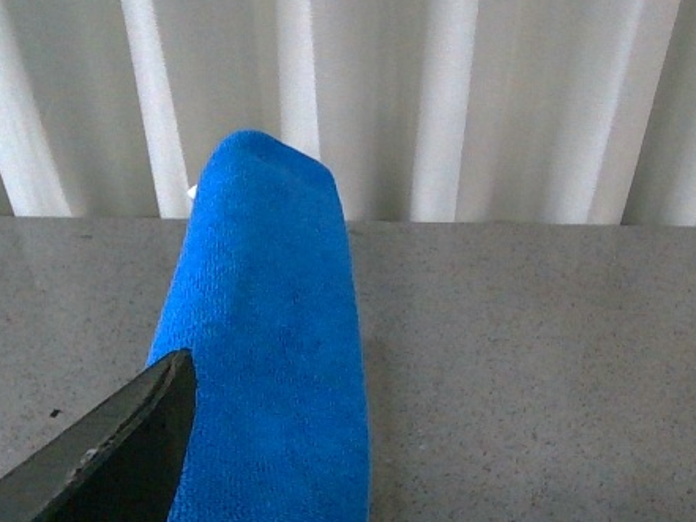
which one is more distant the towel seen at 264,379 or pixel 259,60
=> Pixel 259,60 sits farther back.
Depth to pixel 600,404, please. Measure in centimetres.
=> Its depth is about 46.8 centimetres.
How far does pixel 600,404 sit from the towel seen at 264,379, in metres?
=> Roughly 0.315 metres.
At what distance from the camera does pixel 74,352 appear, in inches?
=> Pixel 74,352 sits about 20.5 inches away.
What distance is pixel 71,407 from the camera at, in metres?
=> It's 0.470 metres away.
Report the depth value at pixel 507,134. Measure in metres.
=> 0.651 metres or so.
